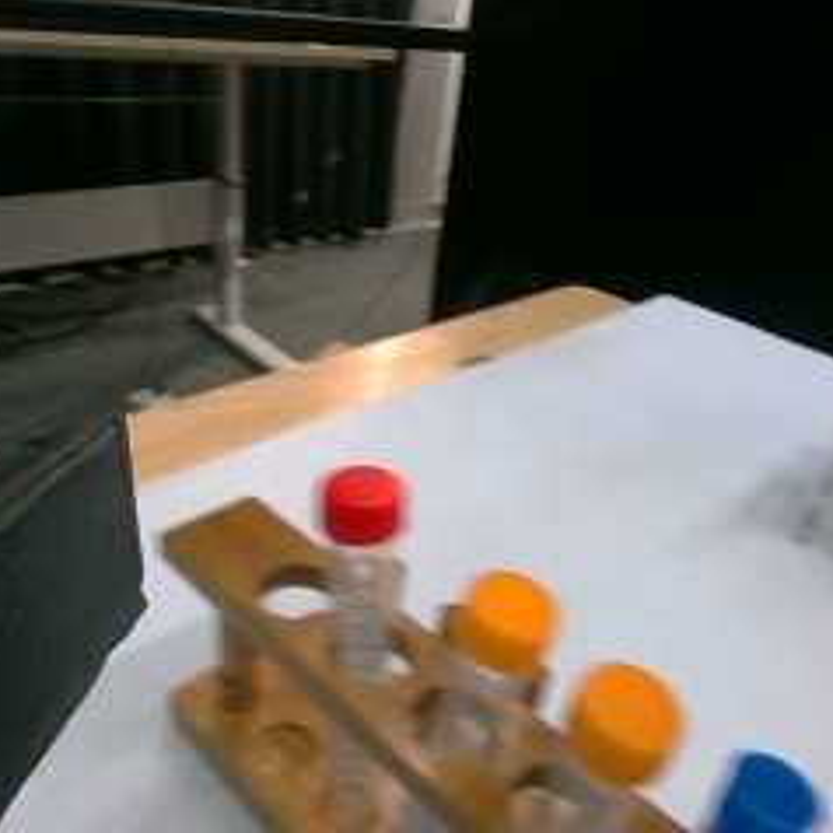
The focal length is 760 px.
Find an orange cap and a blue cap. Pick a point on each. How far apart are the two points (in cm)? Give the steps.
Orange cap: at (628, 722), depth ≈ 13.9 cm
Blue cap: at (775, 799), depth ≈ 13.3 cm
Offset in the image plane ≈ 2.7 cm
Depth offset = 13.9 - 13.3 = 0.6 cm
Straight-line distance = √(offset in the image plane² + depth offset²) = √(2.7² + 0.6²) = 2.8 cm
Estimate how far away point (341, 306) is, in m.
2.221
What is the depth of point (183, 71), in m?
1.926
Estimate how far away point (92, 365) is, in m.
1.760
